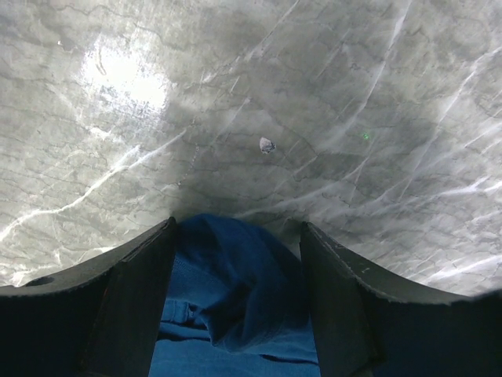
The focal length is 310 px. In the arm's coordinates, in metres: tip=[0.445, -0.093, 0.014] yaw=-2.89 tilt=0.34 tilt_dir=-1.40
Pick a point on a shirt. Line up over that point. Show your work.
Shirt: pixel (236, 291)
Spot straight below the gripper: (237, 227)
Error right in the image ~ -0.001 m
Error up in the image ~ -0.034 m
Image right, in the arm's axes = (cos(yaw), sin(yaw)) = (cos(-2.89), sin(-2.89)) = (-0.969, -0.249)
Image up, in the arm's axes = (-sin(yaw), cos(yaw)) = (0.249, -0.969)
Move = error right * image right + error up * image up = -0.001 * (-0.969, -0.249) + (-0.034) * (0.249, -0.969) = (-0.007, 0.033) m
Goal = tip + move = (0.445, -0.093) + (-0.007, 0.033) = (0.438, -0.060) m
Length of the move = sqrt((-0.007)**2 + 0.033**2) = 0.034 m
Lined up to begin with (within 0.02 m)? 0.034 >= 0.02, so no
